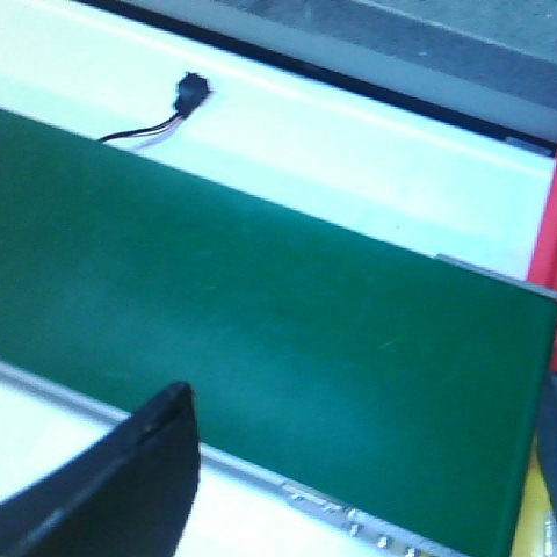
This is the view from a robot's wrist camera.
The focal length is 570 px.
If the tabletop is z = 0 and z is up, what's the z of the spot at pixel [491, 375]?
66 mm.

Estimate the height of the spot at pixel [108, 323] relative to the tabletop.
68 mm.

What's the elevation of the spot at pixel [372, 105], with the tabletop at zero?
0 mm.

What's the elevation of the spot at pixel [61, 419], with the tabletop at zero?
0 mm.

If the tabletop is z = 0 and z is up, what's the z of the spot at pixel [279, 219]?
68 mm.

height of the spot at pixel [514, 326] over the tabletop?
66 mm.

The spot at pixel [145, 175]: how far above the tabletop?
69 mm.

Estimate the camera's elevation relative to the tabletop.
360 mm.

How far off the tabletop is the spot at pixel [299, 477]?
68 mm.

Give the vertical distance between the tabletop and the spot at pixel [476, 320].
66 mm.

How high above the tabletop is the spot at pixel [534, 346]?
66 mm.

